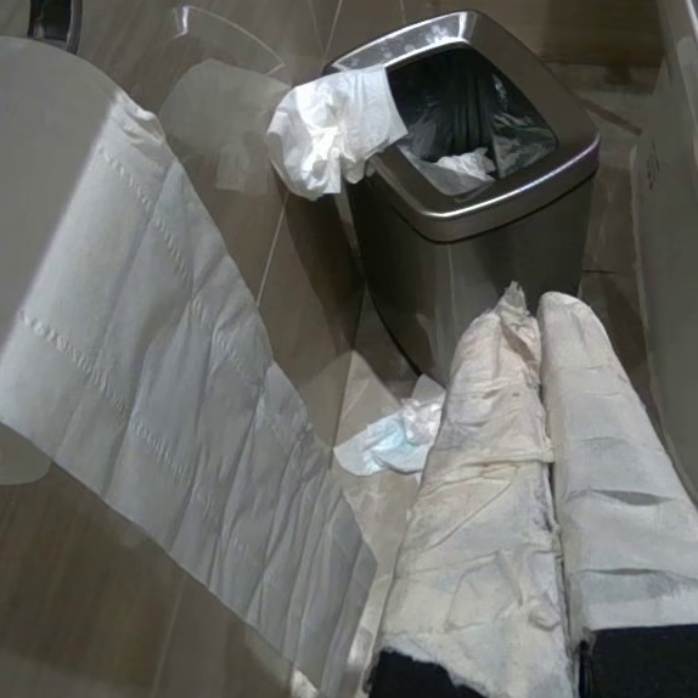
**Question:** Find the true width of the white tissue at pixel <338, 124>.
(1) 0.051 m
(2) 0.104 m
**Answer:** 2

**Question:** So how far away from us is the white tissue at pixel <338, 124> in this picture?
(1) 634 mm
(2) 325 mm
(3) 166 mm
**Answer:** 1

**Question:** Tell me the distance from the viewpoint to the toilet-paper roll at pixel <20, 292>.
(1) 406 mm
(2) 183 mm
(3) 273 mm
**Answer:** 2

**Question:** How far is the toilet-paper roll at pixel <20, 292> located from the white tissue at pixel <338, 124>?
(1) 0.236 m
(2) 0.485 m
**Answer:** 2

